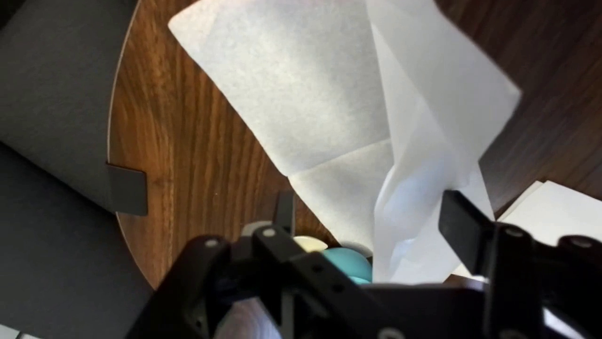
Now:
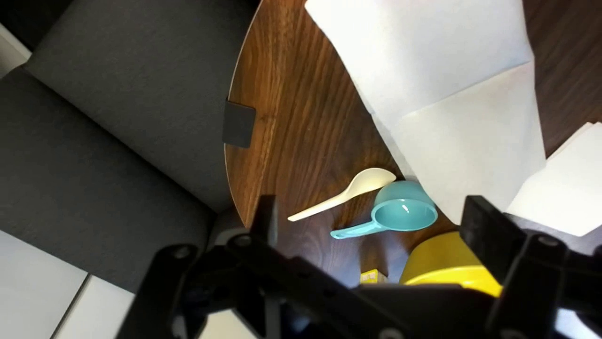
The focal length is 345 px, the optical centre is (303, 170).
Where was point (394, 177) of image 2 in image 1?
[325, 245]
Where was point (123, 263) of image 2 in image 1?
[61, 318]
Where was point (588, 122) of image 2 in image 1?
[536, 181]
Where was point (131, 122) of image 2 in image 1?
[71, 160]
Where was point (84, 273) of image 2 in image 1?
[13, 331]
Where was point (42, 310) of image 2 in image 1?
out of view
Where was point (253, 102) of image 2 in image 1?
[141, 165]
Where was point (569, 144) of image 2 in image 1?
[519, 204]
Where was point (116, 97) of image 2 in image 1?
[53, 134]
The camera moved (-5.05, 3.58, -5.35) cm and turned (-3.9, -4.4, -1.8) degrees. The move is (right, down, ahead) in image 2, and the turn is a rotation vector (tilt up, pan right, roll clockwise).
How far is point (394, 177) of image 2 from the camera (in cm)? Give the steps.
Same point in image 1: (325, 245)
Lens distortion: small
Corrected for the turn = (325, 245) rotated by (3.9, 4.4, 1.8) degrees = (349, 222)
Shift in x = 349 - 394 = -45 px
Pixels from centre = 349 - 303 = 46 px
Depth = (focal length × move right - pixels from centre × move ahead) / shift = (345 × (-5.05) - 46 × (-5.35)) / (-45) = (-1742.25 - (-246.1)) / (-45) = -1496.15 / (-45) = 33.2 cm
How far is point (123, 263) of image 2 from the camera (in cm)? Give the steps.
Same point in image 1: (61, 318)
Lens distortion: small
Corrected for the turn = (61, 318) rotated by (3.9, 4.4, 1.8) degrees = (100, 278)
Shift in x = 100 - 123 = -23 px
Pixels from centre = 100 - 303 = -203 px
Depth = (focal length × move right - pixels from centre × move ahead) / shift = (345 × (-5.05) - (-203) × (-5.35)) / (-23) = (-1742.25 - 1086.05) / (-23) = -2828.3 / (-23) = 123.0 cm
